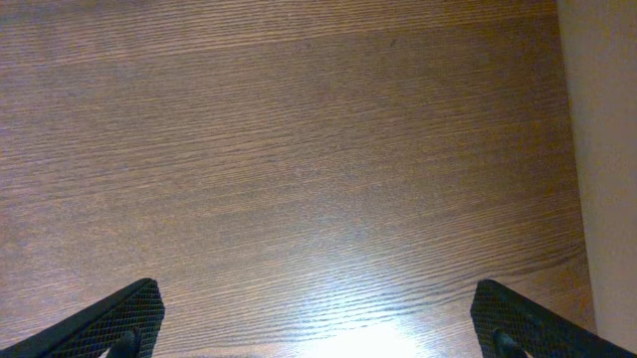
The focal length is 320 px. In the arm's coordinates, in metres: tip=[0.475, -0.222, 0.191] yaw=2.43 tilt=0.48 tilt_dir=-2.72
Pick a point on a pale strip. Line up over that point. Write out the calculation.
Pale strip: pixel (602, 149)
Where the gripper would land: (268, 218)
Gap right in the picture ≈ 0.332 m
Gap up in the picture ≈ 0.067 m
Picture right, in the arm's axes = (cos(yaw), sin(yaw)) = (cos(2.43), sin(2.43)) = (-0.757, 0.653)
Picture up, in the arm's axes = (-sin(yaw), cos(yaw)) = (-0.653, -0.757)
Move = gap right × picture right + gap up × picture up = 0.332 × (-0.757, 0.653) + 0.067 × (-0.653, -0.757) = (-0.295, 0.166) m
New position = tip + move = (0.475, -0.222) + (-0.295, 0.166) = (0.180, -0.056) m
Distance to move = √((-0.295)² + 0.166²) = 0.338 m
Lined up to begin with (within 0.02 m)? 0.338 ≥ 0.02, so no
